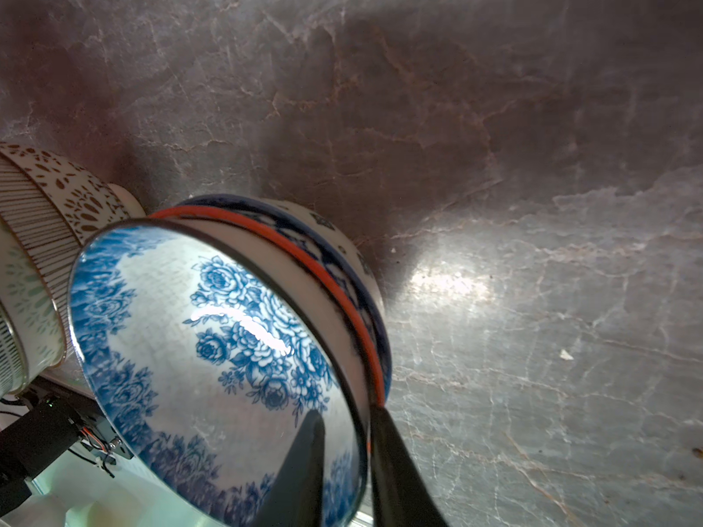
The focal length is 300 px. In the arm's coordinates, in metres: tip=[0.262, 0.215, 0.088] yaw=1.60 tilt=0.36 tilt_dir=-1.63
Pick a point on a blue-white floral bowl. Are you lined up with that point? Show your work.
Blue-white floral bowl: pixel (208, 368)
Going straight down, the gripper lands at: (395, 299)
Offset right in the image ≈ -0.079 m
Offset up in the image ≈ -0.022 m
Image right, in the arm's axes = (cos(yaw), sin(yaw)) = (cos(1.60), sin(1.60)) = (-0.029, 1.000)
Image up, in the arm's axes = (-sin(yaw), cos(yaw)) = (-1.000, -0.029)
Move = offset right * image right + offset up * image up = -0.079 * (-0.029, 1.000) + (-0.022) * (-1.000, -0.029) = (0.024, -0.078) m
Target = tip + move = (0.262, 0.215) + (0.024, -0.078) = (0.286, 0.137) m
Length of the move = sqrt(0.024^2 + (-0.078)^2) = 0.082 m
Lined up (within 0.02 m)? 0.082 >= 0.02, so no
